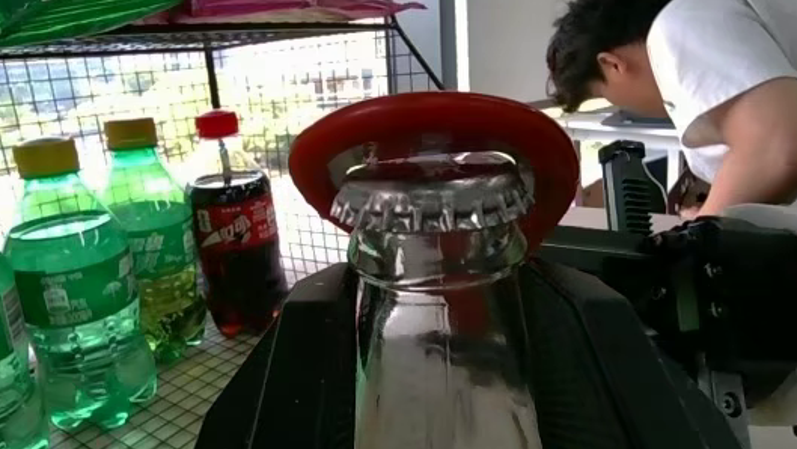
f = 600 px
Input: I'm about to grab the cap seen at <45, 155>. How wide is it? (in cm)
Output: 2.0
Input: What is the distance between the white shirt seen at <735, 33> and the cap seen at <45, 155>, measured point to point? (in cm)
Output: 90.3
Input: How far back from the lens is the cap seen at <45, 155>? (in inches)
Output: 11.9
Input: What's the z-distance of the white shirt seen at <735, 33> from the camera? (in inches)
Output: 33.2
